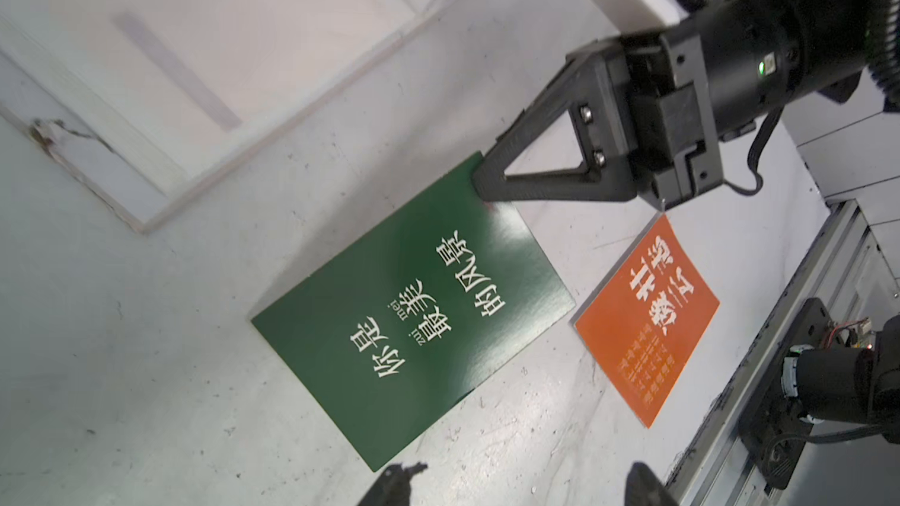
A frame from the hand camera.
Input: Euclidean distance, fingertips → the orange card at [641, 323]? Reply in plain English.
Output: From the fingertips, the distance to the orange card at [641, 323] comes to 25.3 cm.
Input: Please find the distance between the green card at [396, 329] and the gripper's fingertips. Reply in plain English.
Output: The green card at [396, 329] lies roughly 12.6 cm from the fingertips.
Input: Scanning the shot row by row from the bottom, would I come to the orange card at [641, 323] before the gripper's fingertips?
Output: No.
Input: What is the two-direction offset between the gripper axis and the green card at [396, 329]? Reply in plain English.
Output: To line the gripper up with the green card at [396, 329] in its own frame, it should move 5.6 cm left and 3.8 cm down.
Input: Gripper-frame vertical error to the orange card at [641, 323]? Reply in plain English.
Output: The up/down offset of the orange card at [641, 323] from the tool axis, in the tool frame, is 10.4 cm down.
